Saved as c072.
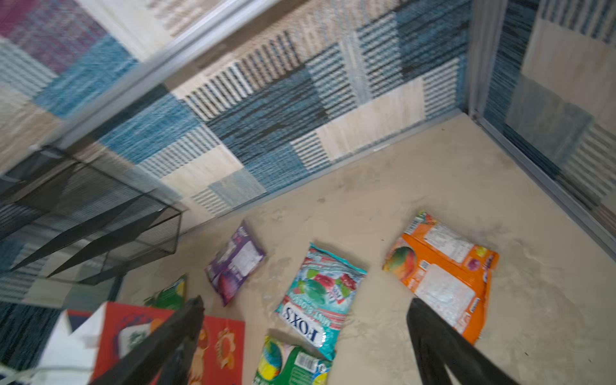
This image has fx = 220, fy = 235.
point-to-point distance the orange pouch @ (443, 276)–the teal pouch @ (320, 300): 20 centimeters
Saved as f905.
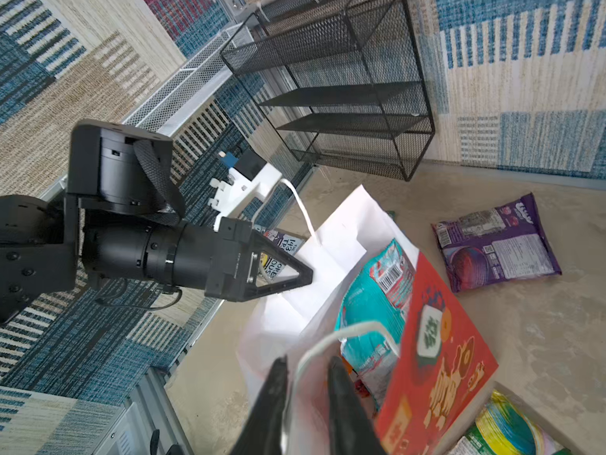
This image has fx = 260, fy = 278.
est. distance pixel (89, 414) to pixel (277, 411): 82 centimeters
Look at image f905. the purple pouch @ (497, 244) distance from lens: 41 centimeters
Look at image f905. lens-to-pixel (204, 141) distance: 65 centimeters
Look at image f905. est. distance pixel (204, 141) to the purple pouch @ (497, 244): 63 centimeters
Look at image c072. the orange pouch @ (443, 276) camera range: 33 centimeters
